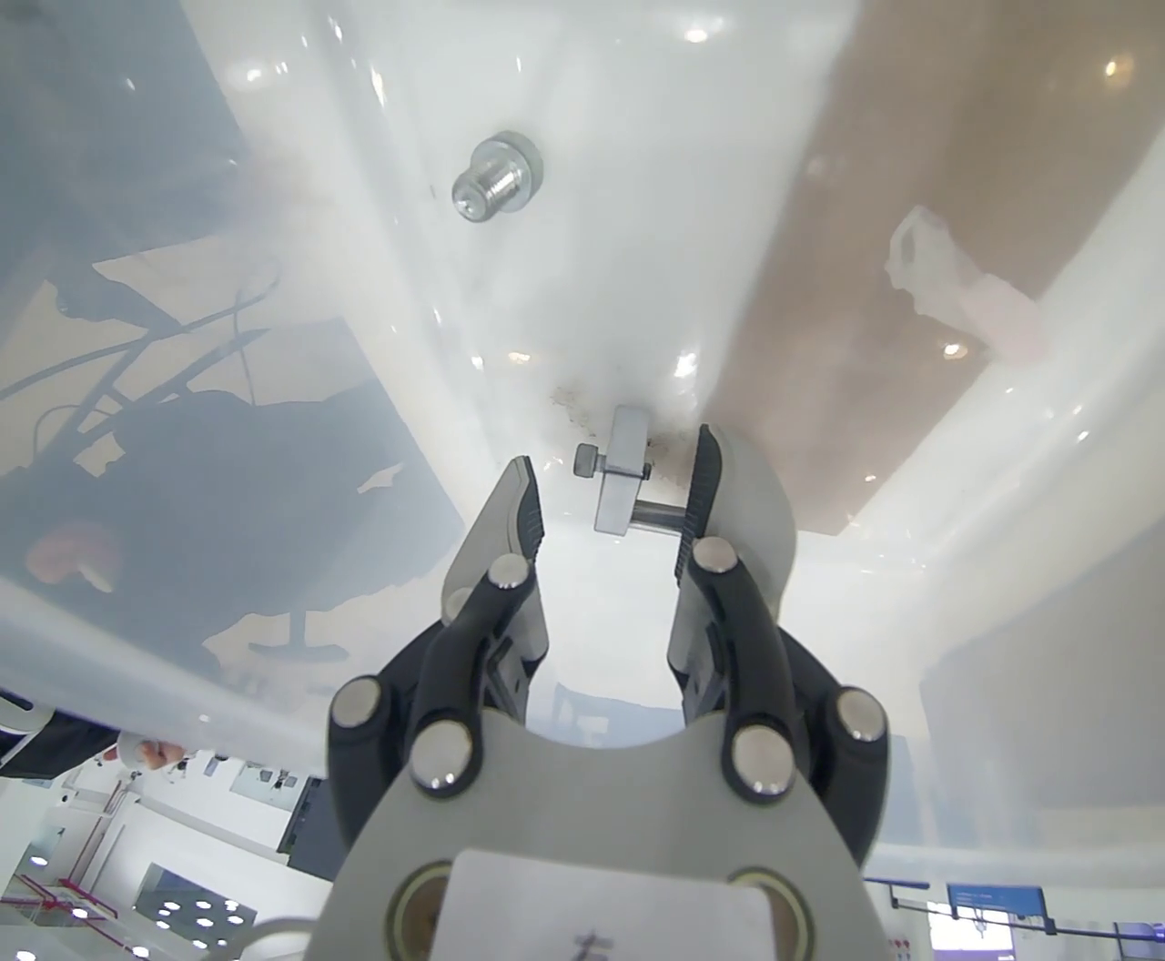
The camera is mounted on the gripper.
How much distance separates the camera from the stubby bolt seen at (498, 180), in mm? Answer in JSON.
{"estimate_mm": 78}
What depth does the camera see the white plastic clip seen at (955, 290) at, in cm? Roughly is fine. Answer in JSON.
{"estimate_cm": 9}
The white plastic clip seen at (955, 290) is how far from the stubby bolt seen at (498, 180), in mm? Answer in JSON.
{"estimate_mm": 97}
